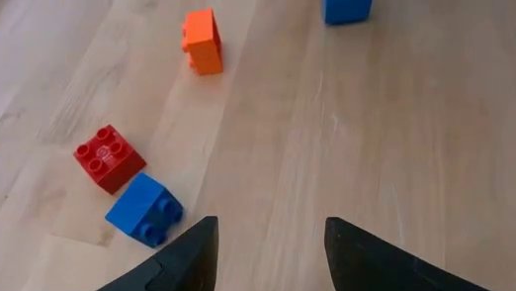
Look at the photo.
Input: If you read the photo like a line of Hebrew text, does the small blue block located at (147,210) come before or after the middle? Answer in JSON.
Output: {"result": "after"}
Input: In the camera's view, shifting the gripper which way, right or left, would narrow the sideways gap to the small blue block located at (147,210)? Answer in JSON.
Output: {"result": "left"}
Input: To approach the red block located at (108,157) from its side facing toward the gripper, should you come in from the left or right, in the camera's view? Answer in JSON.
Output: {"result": "right"}
